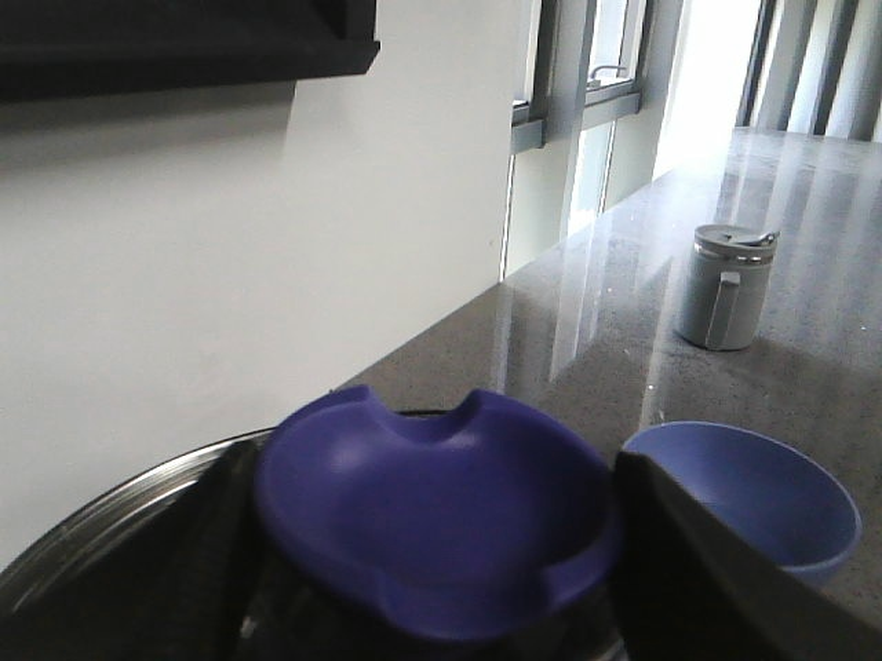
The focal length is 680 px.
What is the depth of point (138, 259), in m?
0.415
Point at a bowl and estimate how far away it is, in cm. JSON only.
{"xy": [466, 522], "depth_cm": 10.2}
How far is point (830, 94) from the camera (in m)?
2.059
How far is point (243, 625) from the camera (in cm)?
9.7
